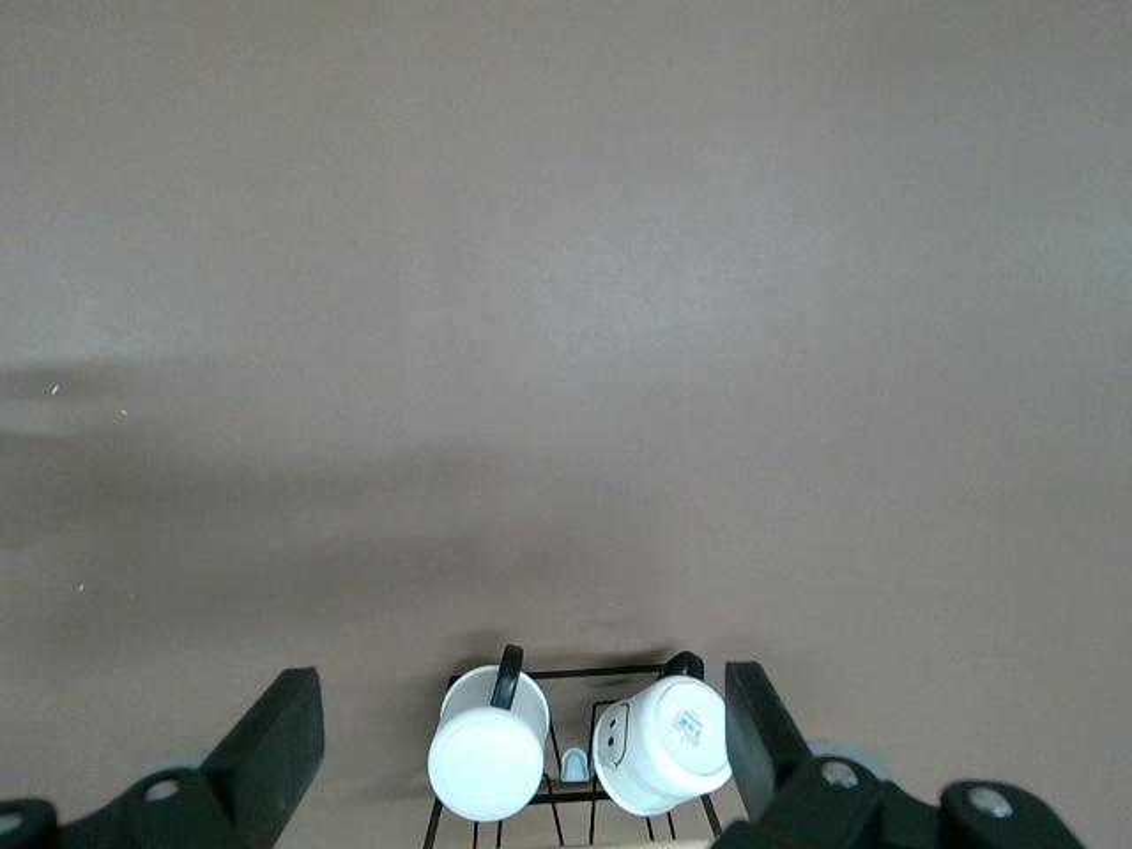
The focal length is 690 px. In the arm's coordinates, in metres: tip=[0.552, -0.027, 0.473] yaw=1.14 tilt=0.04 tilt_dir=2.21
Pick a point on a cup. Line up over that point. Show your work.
Cup: pixel (489, 743)
Where the gripper would land: (544, 449)
Error right in the image ≈ -0.043 m
Error up in the image ≈ -0.201 m
Image right, in the arm's axes = (cos(yaw), sin(yaw)) = (cos(1.14), sin(1.14)) = (0.418, 0.909)
Image up, in the arm's axes = (-sin(yaw), cos(yaw)) = (-0.909, 0.418)
Move = error right × image right + error up × image up = -0.043 × (0.418, 0.909) + (-0.201) × (-0.909, 0.418) = (0.165, -0.123) m
Goal = tip + move = (0.552, -0.027) + (0.165, -0.123) = (0.717, -0.150) m
Length of the move = √(0.165² + (-0.123)²) = 0.206 m
Already lined up (within 0.02 m)? 0.206 ≥ 0.02, so no
